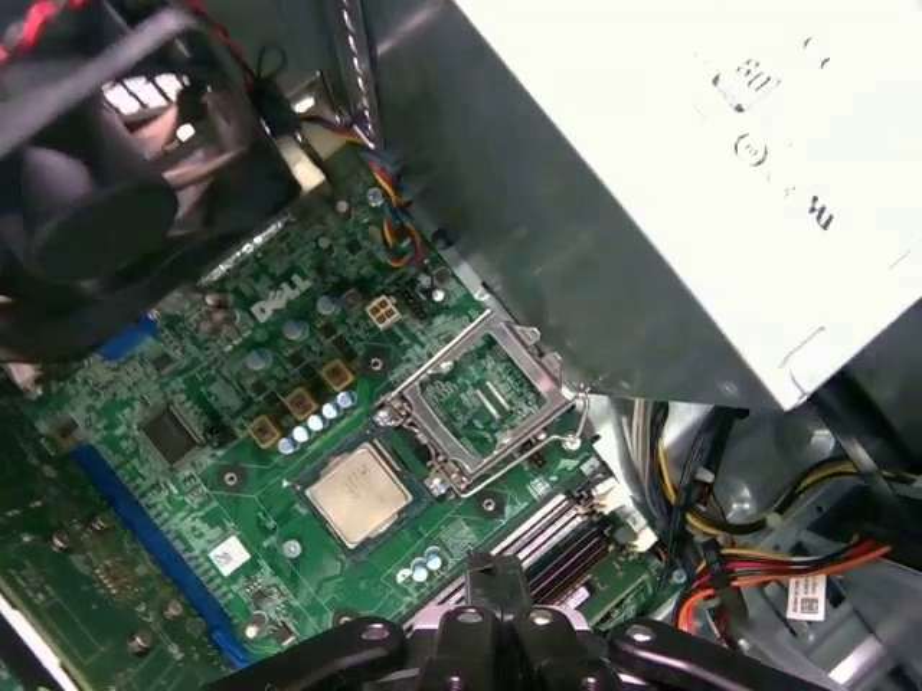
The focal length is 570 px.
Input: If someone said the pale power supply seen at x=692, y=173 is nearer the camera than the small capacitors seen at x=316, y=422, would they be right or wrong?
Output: right
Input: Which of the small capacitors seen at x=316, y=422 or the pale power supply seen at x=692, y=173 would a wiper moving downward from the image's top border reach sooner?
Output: the pale power supply
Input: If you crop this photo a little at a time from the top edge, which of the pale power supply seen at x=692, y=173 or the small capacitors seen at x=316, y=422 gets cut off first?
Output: the pale power supply
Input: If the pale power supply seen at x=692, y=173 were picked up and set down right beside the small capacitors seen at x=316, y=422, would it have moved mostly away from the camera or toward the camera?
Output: away from the camera
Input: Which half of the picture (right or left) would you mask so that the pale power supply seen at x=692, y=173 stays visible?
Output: left
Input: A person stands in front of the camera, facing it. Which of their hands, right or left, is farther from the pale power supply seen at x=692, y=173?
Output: right
